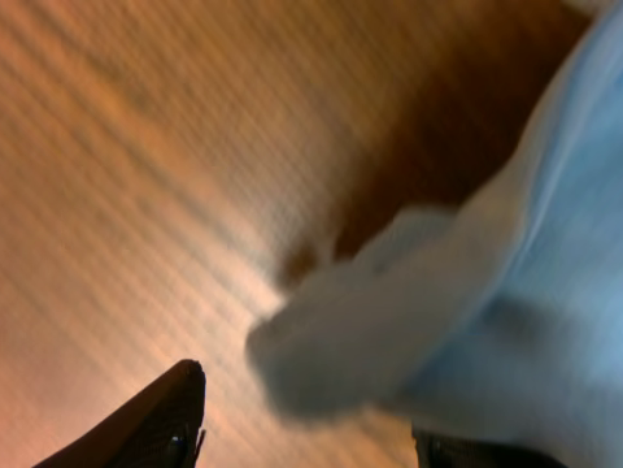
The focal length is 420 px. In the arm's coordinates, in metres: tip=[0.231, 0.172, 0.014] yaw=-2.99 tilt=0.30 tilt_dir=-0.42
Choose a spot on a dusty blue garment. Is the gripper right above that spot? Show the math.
Dusty blue garment: pixel (519, 320)
Where the gripper would land: (326, 343)
Gap right in the picture: about 0.047 m
Gap up in the picture: about 0.011 m
Picture right, in the arm's axes = (cos(yaw), sin(yaw)) = (cos(-2.99), sin(-2.99)) = (-0.989, -0.151)
Picture up, in the arm's axes = (-sin(yaw), cos(yaw)) = (0.151, -0.989)
Move = gap right * picture right + gap up * picture up = 0.047 * (-0.989, -0.151) + 0.011 * (0.151, -0.989) = (-0.045, -0.018) m
Target = tip + move = (0.231, 0.172) + (-0.045, -0.018) = (0.186, 0.154) m
Distance to move = sqrt((-0.045)^2 + (-0.018)^2) = 0.048 m
Lined up (within 0.02 m)? 0.048 >= 0.02, so no
